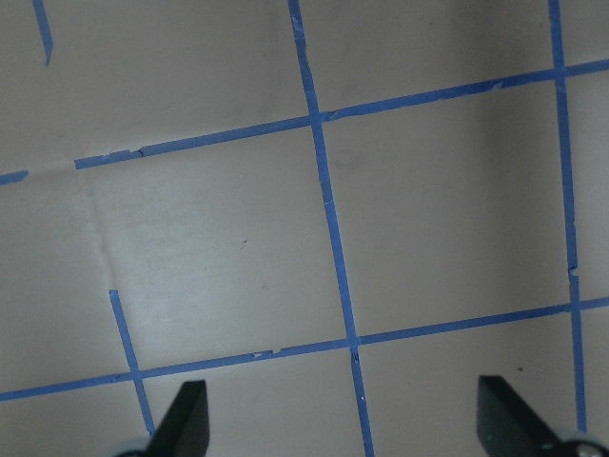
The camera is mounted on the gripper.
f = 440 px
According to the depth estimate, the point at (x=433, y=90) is 17 inches from the camera.
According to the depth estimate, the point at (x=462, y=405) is 19 inches from the camera.
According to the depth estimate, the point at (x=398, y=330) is 19 inches from the camera.
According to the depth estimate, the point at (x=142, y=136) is 18 inches from the camera.
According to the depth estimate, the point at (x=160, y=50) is 17 inches from the camera.
